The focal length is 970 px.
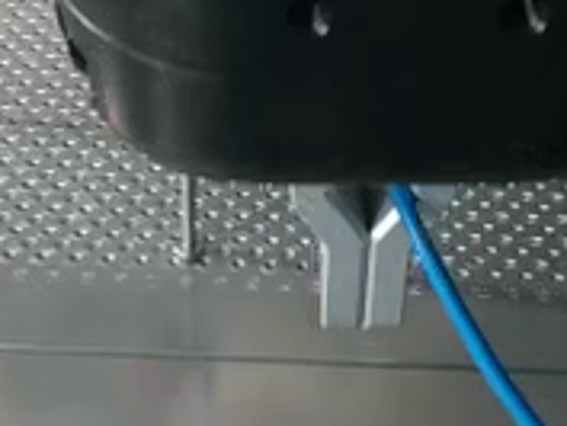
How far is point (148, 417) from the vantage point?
0.52 meters

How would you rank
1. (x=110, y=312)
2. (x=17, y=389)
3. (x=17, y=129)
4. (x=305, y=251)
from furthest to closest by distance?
(x=17, y=129) → (x=305, y=251) → (x=110, y=312) → (x=17, y=389)

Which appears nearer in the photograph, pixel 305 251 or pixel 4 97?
pixel 305 251

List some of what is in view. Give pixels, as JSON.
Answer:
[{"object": "blue cable", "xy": [507, 395]}]

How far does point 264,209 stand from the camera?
0.63 m

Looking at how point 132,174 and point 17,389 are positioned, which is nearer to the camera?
point 17,389

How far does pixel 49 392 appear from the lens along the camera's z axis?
0.53m

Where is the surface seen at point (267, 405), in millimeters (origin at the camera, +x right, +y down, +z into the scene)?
(-9, 106, 532)

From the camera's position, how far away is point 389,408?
0.53 metres

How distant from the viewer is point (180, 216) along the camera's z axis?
627mm

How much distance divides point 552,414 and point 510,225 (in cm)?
14.3

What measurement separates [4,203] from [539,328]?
344 mm

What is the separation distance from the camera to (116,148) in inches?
26.21

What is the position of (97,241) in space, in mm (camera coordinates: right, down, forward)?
(-116, 18, 608)

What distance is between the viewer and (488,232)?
630 millimetres

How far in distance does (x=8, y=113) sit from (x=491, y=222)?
0.34 meters

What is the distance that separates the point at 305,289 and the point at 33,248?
170 mm

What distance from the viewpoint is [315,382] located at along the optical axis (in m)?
0.55
